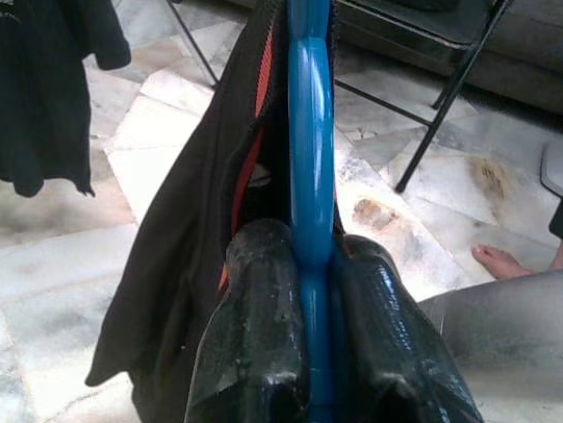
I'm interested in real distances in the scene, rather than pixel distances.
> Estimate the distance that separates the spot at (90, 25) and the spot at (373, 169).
81.5 cm
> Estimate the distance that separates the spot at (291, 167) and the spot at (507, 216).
125.2 cm
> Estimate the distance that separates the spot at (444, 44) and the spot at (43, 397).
101.0 cm
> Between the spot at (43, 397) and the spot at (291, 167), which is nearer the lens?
The spot at (291, 167)
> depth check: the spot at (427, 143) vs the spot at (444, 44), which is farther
The spot at (427, 143)
